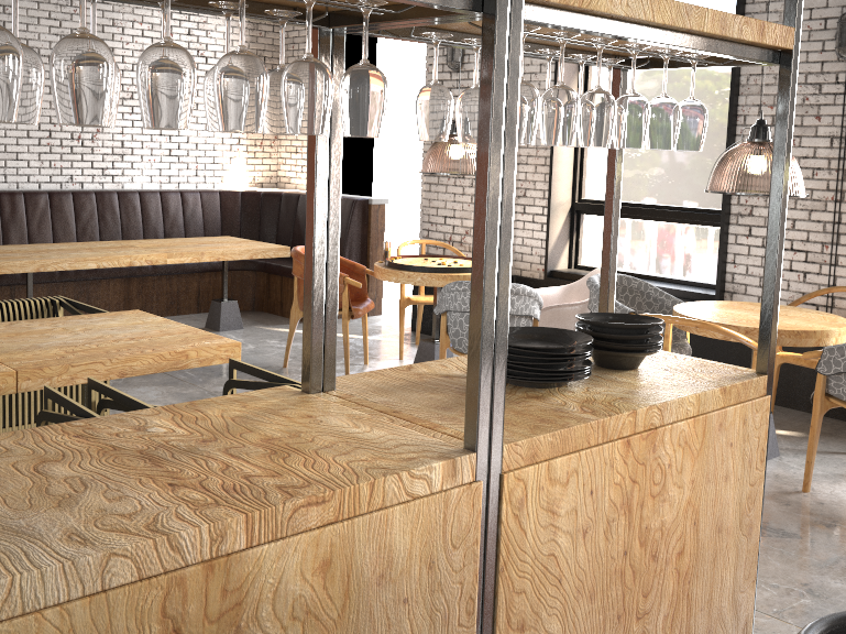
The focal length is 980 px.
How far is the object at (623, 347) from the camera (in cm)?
288.9
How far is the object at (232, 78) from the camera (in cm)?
205.9
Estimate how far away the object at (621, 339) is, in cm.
288.8
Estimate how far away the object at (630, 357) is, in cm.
289.2
